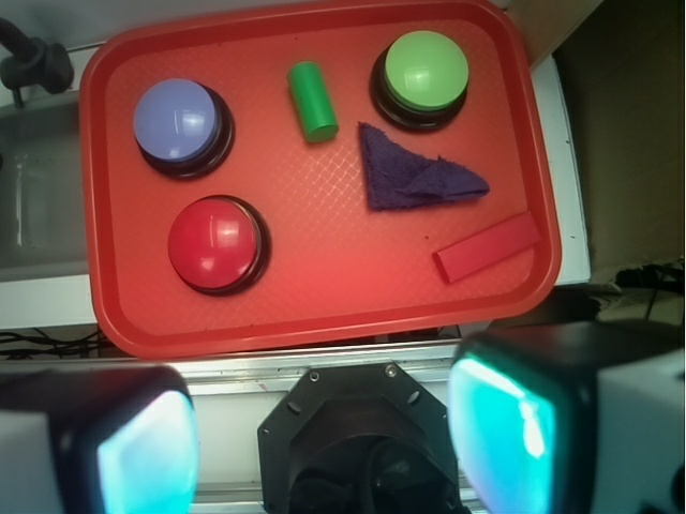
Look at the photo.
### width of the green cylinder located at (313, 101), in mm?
Around 32 mm.

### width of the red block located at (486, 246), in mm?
Around 30 mm.

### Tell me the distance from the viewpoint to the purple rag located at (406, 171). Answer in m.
Around 0.308 m.

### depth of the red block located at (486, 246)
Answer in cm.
Around 30.2 cm.

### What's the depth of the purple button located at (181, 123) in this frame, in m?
Around 0.293 m.

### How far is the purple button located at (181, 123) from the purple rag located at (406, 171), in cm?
Around 19.7 cm.

